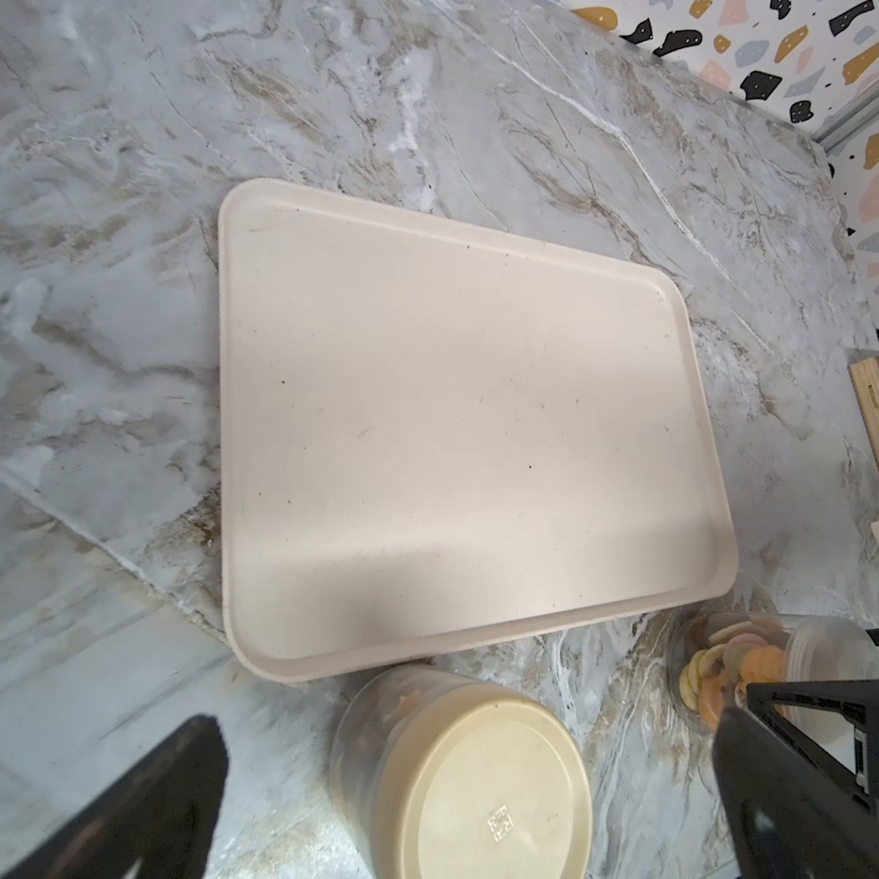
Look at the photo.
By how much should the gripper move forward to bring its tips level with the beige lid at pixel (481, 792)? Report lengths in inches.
1.6in
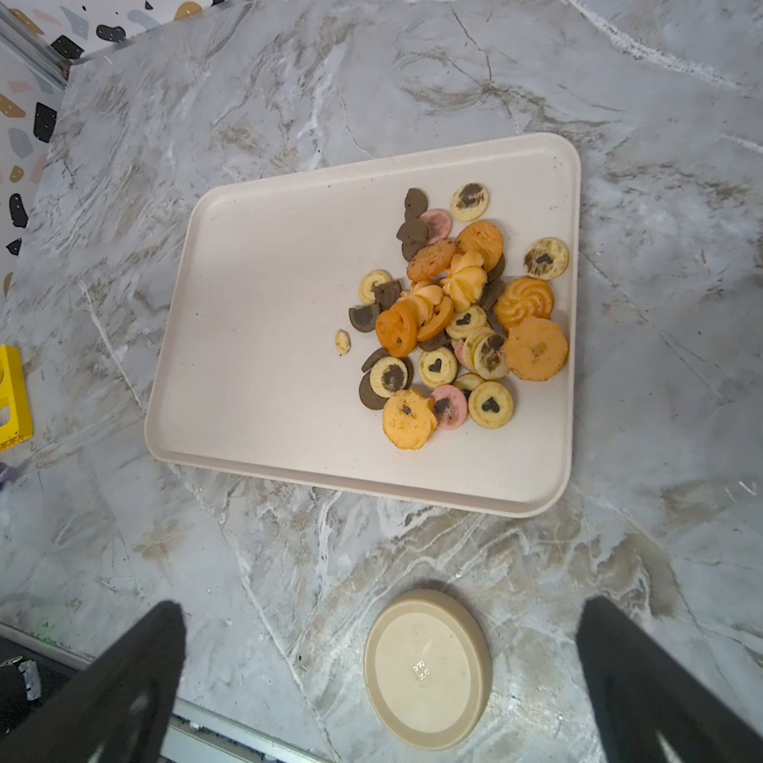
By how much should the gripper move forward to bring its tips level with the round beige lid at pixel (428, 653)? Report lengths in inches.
4.2in
